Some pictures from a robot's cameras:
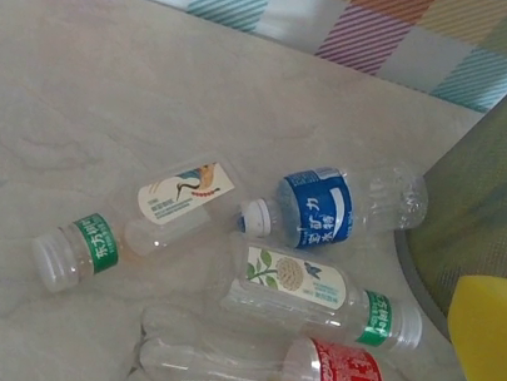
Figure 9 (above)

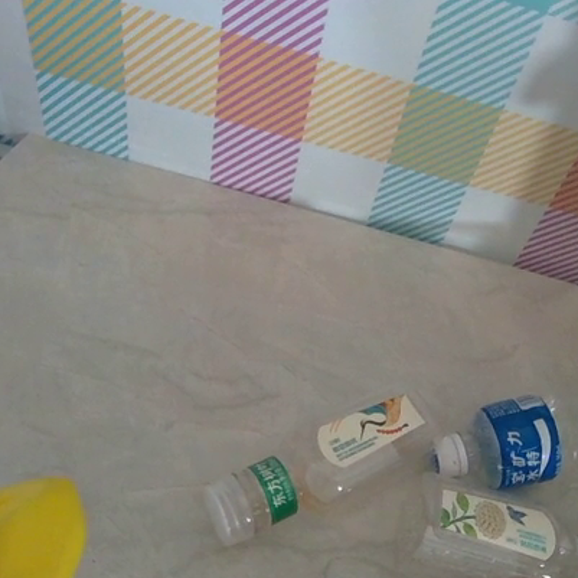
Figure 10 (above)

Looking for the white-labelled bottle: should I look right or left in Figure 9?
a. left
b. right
a. left
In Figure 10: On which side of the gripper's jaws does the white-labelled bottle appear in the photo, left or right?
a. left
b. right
b. right
